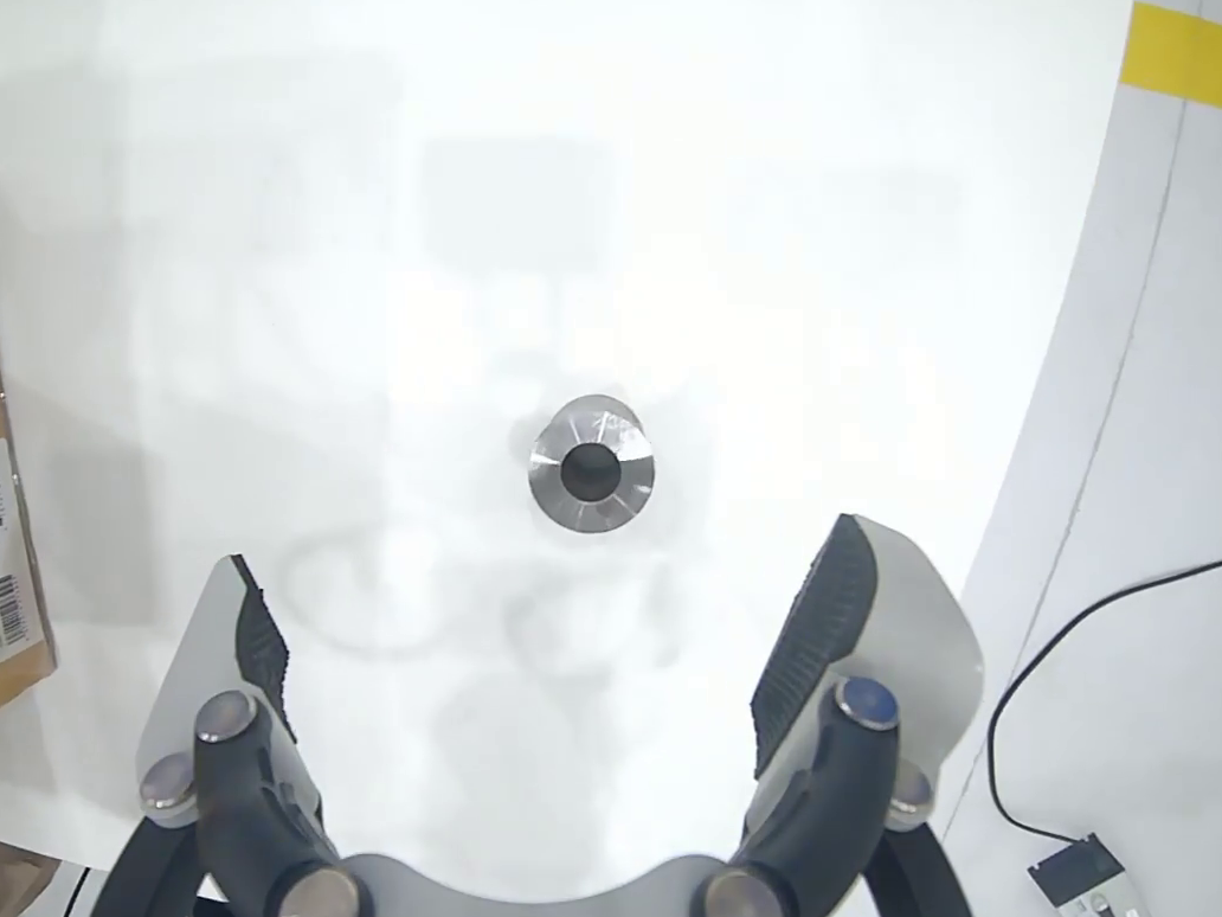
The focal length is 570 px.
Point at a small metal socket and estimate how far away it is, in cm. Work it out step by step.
Pixel: (590, 466)
Edges: (551, 518), (636, 416)
Span in pixels = √((636 - 551)² + (518 - 416)²) = 133 px
True span ≈ 4.1 cm
Distance = focal length × true span / span in pixels = 570 × 4.1 / 133 = 17.6 cm
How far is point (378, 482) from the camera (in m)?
0.235
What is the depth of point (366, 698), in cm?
26.9
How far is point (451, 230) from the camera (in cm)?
20.1
